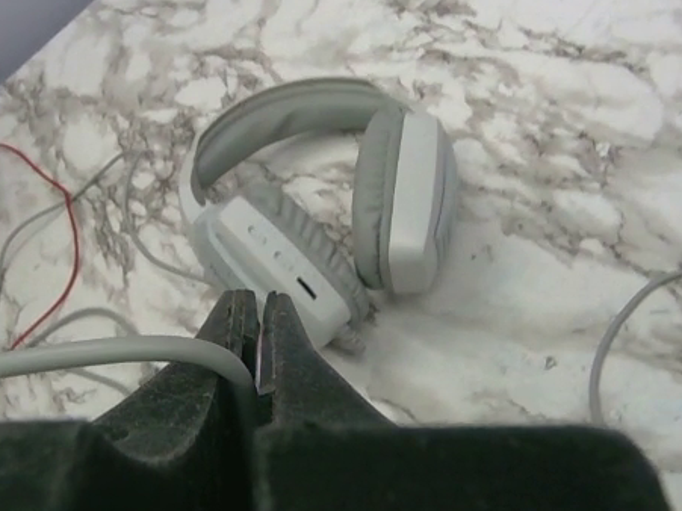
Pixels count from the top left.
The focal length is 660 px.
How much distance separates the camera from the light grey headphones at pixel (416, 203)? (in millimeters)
It's about 354 mm away.
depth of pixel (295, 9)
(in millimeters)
It's roughly 611 mm from the lens.
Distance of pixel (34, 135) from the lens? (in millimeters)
Estimated at 637 mm.
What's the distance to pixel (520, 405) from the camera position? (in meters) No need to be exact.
It's roughly 0.37 m from the lens.
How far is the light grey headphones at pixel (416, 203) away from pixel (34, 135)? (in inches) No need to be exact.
Estimated: 18 in.
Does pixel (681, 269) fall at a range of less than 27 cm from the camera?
no
